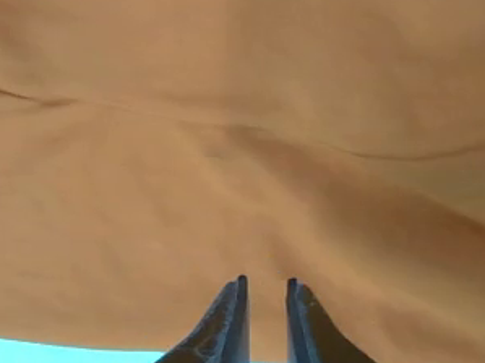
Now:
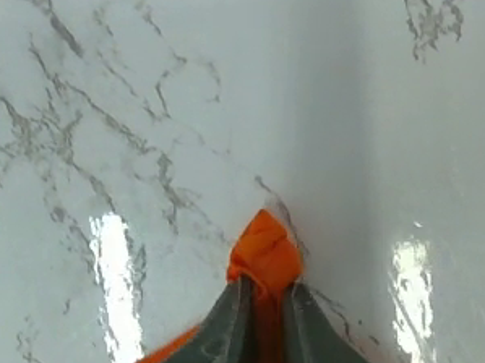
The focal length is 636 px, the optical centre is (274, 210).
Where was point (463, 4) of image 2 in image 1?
out of view
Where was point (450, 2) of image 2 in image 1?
out of view
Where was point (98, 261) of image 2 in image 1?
out of view
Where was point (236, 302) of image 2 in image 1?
on the gripper
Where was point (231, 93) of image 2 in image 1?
out of view
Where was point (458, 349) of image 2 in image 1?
out of view
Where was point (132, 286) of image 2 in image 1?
out of view
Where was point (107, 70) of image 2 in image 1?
out of view
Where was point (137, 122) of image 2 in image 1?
out of view
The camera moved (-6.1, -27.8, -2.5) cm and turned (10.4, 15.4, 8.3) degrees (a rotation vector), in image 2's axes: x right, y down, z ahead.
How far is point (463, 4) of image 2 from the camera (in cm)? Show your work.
Match in image 1: out of view, so can't triangulate
Depth by eye ≈ 14.0 cm
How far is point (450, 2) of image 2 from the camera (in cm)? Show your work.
Match in image 1: out of view, so can't triangulate
Depth by eye ≈ 14.0 cm
